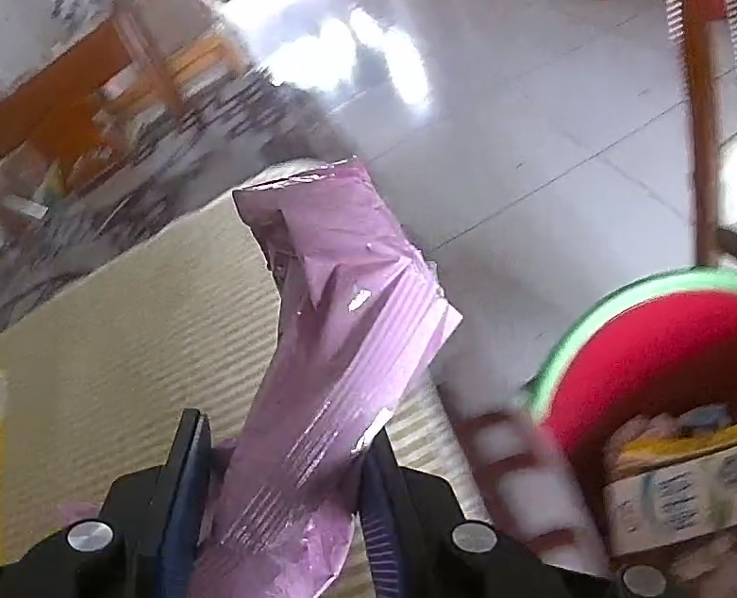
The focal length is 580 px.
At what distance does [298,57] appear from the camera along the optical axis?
10.425 feet

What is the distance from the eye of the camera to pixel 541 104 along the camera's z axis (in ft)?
6.102

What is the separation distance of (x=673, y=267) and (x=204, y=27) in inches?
116.99

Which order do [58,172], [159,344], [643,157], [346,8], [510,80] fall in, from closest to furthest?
[159,344] < [58,172] < [643,157] < [510,80] < [346,8]

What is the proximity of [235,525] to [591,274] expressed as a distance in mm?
1316

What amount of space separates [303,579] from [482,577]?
0.158ft

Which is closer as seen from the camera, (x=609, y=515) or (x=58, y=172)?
(x=609, y=515)

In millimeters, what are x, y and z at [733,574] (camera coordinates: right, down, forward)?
(253, 182, 302)

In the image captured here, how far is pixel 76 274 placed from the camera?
612 mm

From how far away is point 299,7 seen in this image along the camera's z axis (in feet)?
13.142

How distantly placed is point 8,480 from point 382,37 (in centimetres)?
296.3

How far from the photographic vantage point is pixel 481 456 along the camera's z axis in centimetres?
26.4

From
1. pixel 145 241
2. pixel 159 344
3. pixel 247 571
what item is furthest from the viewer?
pixel 145 241

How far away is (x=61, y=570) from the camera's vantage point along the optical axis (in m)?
0.063

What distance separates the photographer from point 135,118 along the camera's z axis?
0.854 metres

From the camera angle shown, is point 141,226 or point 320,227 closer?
point 320,227

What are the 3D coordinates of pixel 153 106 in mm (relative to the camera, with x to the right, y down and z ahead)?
(-334, -307, 839)

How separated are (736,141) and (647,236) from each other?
73.9cm

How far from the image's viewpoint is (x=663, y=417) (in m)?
0.432

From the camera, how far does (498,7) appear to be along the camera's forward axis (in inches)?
101.09

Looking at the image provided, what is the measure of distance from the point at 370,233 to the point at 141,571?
7.2 centimetres

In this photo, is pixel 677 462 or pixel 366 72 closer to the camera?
pixel 677 462

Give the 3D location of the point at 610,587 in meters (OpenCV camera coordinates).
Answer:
(0.035, 0.040, 0.069)
